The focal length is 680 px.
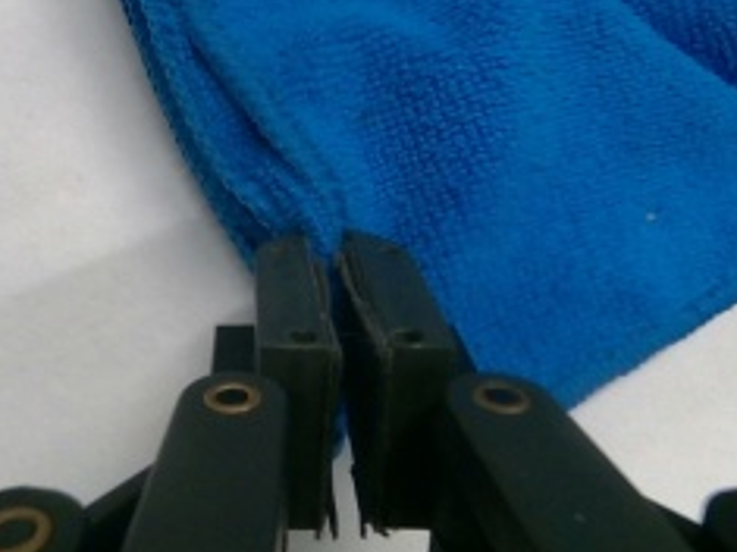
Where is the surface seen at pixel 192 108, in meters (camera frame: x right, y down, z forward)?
(-0.027, -0.025, 0.100)

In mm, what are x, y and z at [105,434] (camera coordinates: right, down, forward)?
(-41, 25, 101)

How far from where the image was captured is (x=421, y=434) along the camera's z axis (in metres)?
0.078

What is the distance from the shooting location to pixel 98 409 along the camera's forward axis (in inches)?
3.98

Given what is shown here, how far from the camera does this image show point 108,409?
0.102 metres

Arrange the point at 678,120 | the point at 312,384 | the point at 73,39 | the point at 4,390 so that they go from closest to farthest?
the point at 312,384 → the point at 4,390 → the point at 73,39 → the point at 678,120

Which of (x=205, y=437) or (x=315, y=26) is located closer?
(x=205, y=437)

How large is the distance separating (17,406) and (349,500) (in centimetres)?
5.1

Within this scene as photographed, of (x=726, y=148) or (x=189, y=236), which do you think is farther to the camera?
(x=726, y=148)

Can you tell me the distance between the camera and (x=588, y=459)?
0.215 ft

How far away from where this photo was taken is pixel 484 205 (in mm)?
116

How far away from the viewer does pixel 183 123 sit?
0.330 feet

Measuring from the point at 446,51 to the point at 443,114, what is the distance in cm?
1.2

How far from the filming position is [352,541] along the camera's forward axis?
0.355 feet

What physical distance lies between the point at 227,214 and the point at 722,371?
0.360ft

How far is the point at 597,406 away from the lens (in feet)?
0.409

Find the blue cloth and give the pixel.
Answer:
[468, 64]

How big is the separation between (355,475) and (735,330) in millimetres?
106
